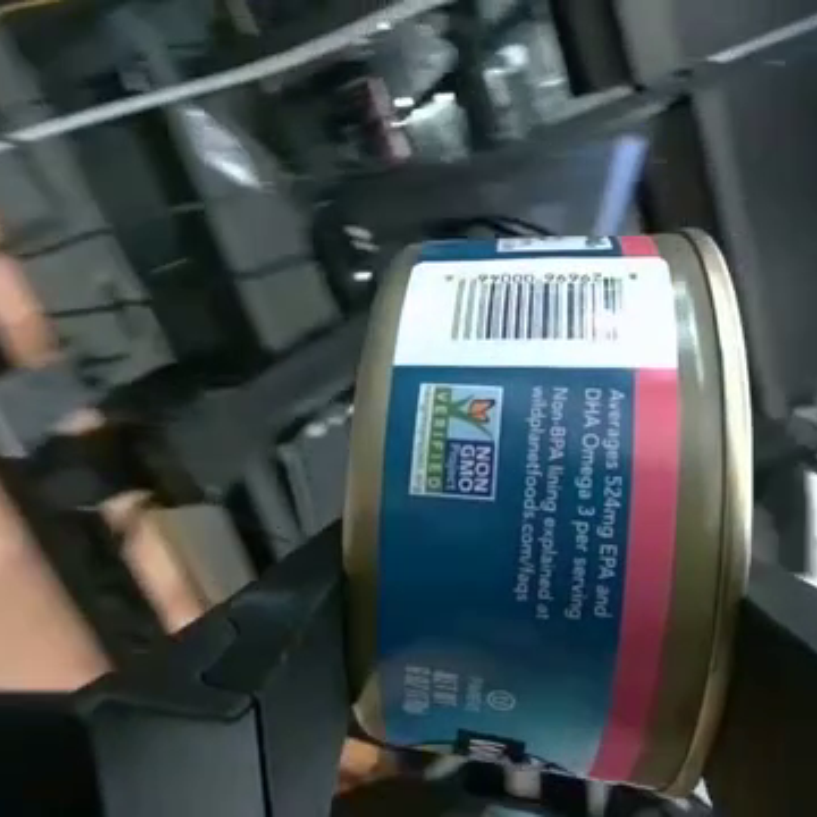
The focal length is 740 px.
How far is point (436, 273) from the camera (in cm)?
9.9
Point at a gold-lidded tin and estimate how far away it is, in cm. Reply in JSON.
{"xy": [500, 613], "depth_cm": 8.3}
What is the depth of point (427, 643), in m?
0.09
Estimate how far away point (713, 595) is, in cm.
7.5
